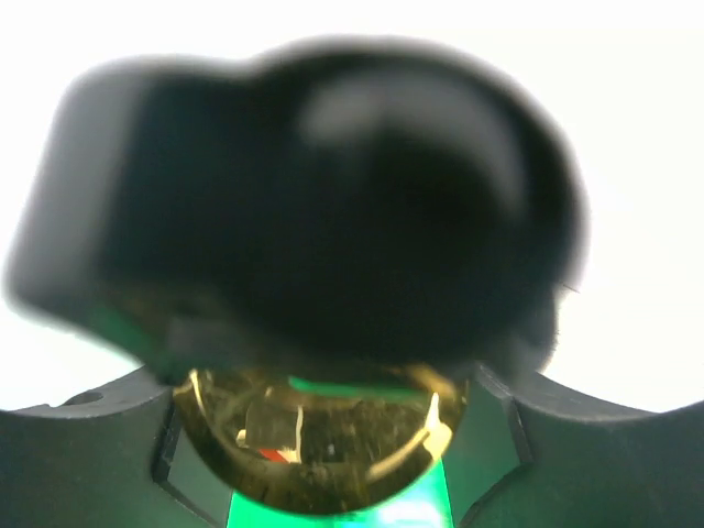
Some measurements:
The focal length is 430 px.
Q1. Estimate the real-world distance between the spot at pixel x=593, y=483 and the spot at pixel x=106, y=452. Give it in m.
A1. 0.035 m

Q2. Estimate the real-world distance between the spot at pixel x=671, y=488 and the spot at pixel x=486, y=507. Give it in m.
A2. 0.013 m

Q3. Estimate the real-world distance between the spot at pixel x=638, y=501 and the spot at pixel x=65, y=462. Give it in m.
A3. 0.042 m

